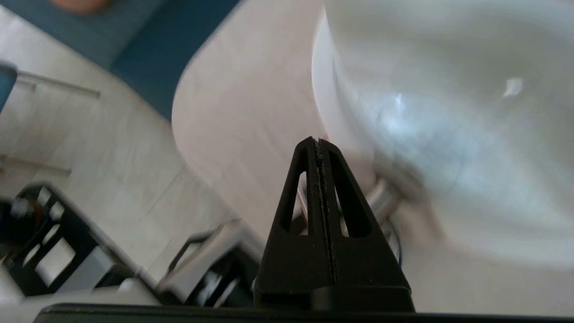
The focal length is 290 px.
Q: In this image, which is closer: pixel (67, 286) or pixel (80, 168)? Reply in plain English.
A: The nearer one is pixel (67, 286).
Q: What is the distance between pixel (308, 61) and pixel (177, 283), measured point to point (meters)? Reply in plain English.
A: It comes to 0.848 metres.
Q: Would pixel (112, 43) be more than 0.7 metres from the camera in this shot? Reply YES or NO.
A: YES.
Q: Quick one: depth of pixel (165, 27) (meters)? Reply in plain English.
A: Somewhere near 0.942 metres.
